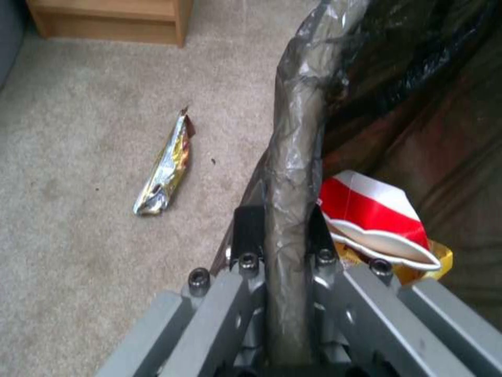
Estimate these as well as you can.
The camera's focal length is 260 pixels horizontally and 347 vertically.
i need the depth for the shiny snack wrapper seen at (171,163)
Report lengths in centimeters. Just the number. 48.0
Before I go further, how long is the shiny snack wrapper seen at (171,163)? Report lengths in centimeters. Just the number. 18.9
